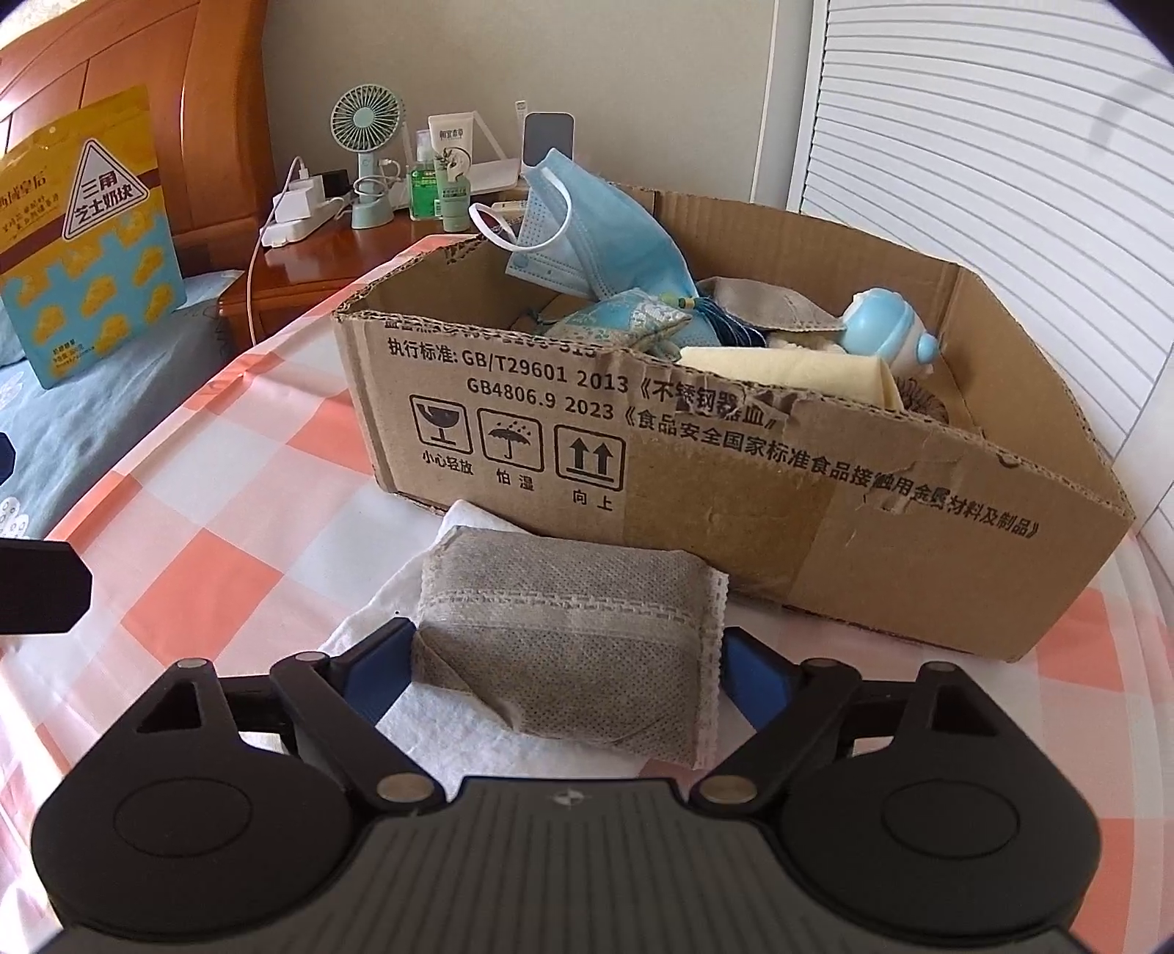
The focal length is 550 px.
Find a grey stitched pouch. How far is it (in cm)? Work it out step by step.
Position in the image: (596, 643)
Endpoints: (418, 629), (718, 663)
Apparent size = √((718 - 418)² + (663 - 629)²) = 302 px
Physical size ≈ 7.6 cm
Depth = focal length · physical size / apparent size = 550 · 7.6 / 302 = 13.8 cm
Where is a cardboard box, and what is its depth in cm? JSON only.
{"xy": [960, 538], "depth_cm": 12.1}
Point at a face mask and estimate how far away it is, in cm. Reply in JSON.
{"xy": [585, 240], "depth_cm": 23.3}
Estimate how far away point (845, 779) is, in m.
0.054
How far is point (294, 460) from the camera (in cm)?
22.5
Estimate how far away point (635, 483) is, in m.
0.154
